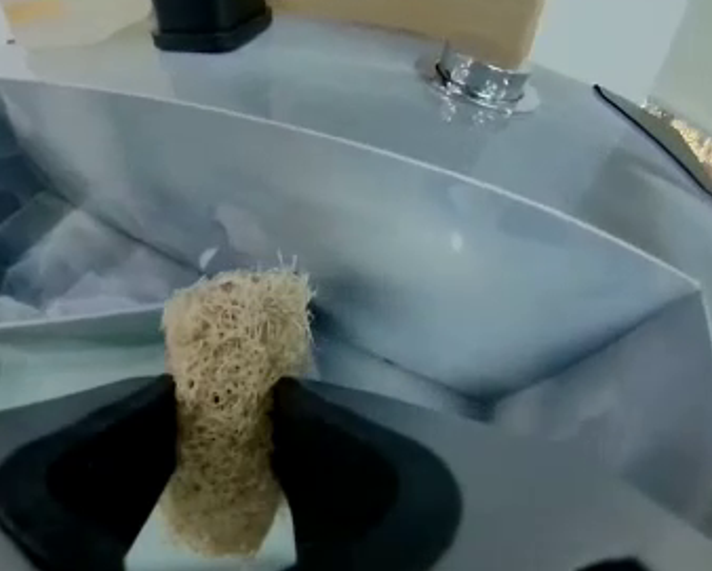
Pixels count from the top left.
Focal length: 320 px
Query: Give me the depth of the point at 89,321. (in millimeters)
Result: 129mm
Query: Depth to the point at 279,230, please. (in millimeters)
Result: 125mm
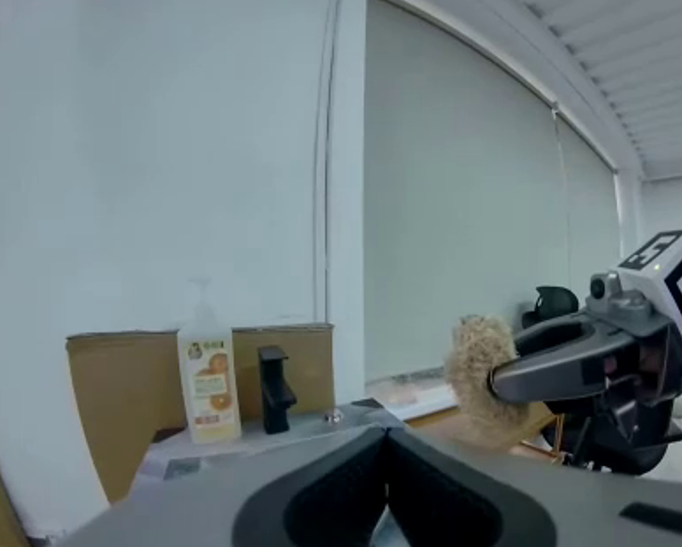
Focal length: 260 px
Query: Give me the depth of the point at 162,356. (in millimeters)
Result: 502mm
Query: Depth to the point at 563,384, please. (in millimeters)
Result: 124mm
